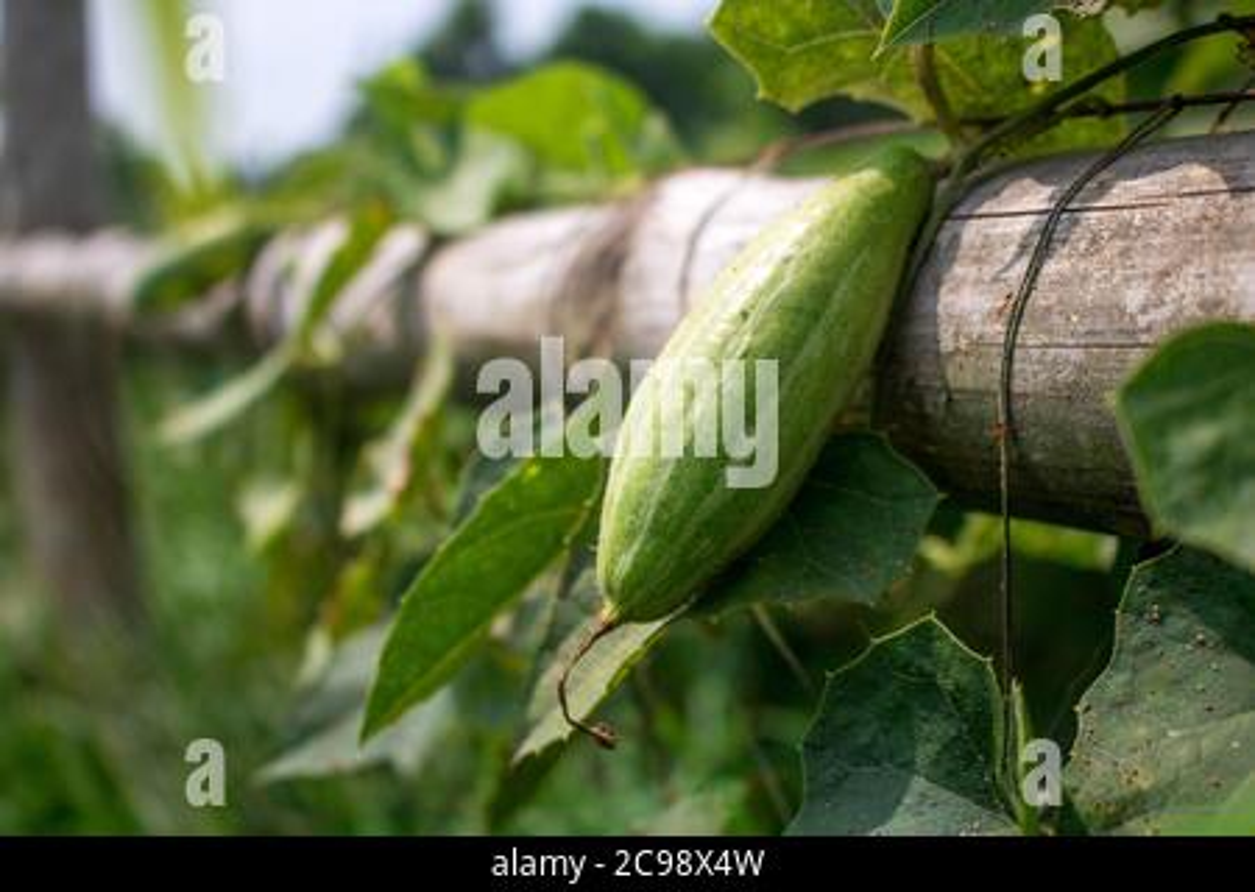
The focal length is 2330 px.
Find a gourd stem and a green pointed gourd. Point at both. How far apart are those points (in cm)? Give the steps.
Gourd stem: at (564, 678), depth ≈ 41.3 cm
Green pointed gourd: at (815, 377), depth ≈ 40.0 cm
Difference across the image ≈ 6.9 cm
Depth difference = 41.3 − 40.0 = 1.3 cm
Total distance = √(difference across the image² + depth difference²) = √(6.9² + 1.3²) = 7.0 cm
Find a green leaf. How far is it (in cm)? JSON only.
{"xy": [481, 578], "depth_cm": 47.0}
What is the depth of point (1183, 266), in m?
0.375
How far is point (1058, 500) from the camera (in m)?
0.404
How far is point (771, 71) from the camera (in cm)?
44.6
